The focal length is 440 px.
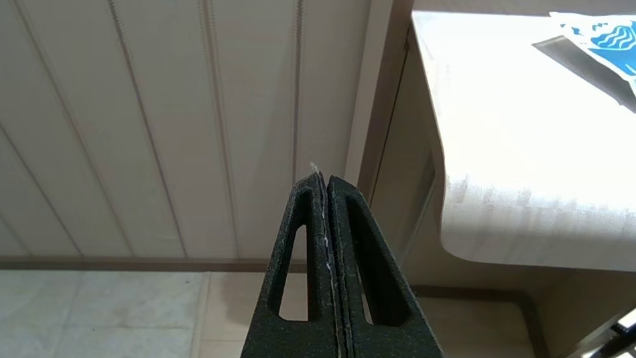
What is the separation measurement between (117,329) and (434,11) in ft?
3.091

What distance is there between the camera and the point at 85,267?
1063mm

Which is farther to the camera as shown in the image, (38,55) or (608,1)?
(38,55)

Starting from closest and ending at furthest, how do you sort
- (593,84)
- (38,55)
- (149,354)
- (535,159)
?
(535,159)
(593,84)
(38,55)
(149,354)

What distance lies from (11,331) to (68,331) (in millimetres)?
147

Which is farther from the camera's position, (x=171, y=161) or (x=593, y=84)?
(x=171, y=161)

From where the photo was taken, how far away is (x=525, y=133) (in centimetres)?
33.3

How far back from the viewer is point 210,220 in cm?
94.1

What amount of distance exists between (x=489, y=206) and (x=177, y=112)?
562mm

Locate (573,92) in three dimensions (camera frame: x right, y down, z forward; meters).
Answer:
(0.199, -0.067, 0.356)

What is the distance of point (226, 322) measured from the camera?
3.246ft

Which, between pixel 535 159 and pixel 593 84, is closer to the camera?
pixel 535 159

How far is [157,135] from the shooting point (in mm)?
762

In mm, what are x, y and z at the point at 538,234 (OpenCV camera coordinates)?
(154, 40, 312)

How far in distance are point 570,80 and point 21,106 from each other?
780 millimetres

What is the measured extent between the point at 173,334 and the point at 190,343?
4.8cm

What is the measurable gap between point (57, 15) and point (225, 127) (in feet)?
0.959

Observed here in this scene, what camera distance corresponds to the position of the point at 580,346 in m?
0.860

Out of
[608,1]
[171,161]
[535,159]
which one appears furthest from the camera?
[171,161]

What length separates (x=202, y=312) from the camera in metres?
0.998

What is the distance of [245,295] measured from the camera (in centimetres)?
101.8

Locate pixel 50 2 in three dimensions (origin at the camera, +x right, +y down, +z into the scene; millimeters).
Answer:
(-358, -237, 569)

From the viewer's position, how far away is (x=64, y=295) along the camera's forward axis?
1.030 metres
